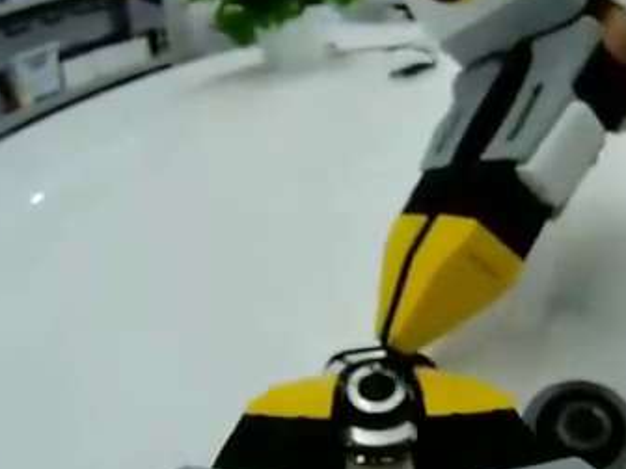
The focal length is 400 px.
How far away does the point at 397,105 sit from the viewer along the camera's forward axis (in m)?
0.452

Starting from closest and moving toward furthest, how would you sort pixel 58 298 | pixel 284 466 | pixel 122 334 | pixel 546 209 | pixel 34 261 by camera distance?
pixel 284 466, pixel 546 209, pixel 122 334, pixel 58 298, pixel 34 261

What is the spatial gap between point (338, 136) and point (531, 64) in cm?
27.1

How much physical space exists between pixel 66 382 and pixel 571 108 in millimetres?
241

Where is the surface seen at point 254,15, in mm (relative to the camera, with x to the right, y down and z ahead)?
(-124, -411, 670)

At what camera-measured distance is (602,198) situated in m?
0.225

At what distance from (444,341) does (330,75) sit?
1.990ft

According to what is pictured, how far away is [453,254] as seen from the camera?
111mm

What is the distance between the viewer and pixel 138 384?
160 millimetres

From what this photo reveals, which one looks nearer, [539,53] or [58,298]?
[539,53]

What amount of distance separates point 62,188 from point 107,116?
1.197ft

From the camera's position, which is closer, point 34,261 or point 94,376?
point 94,376

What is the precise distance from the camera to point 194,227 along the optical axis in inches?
10.64

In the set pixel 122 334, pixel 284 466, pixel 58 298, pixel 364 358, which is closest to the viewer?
pixel 284 466

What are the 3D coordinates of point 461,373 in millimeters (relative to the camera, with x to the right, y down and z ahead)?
(57, 57, 144)

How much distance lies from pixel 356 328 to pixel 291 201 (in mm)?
131

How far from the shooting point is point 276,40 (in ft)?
2.373

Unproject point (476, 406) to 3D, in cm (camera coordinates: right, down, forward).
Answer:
(3.9, 4.4, 8.6)

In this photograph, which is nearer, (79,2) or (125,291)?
(125,291)

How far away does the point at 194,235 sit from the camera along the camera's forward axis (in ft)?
0.858

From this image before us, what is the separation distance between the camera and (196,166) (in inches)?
14.49

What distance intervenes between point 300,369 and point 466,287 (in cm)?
8.0

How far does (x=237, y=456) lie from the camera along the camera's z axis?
7.3 centimetres
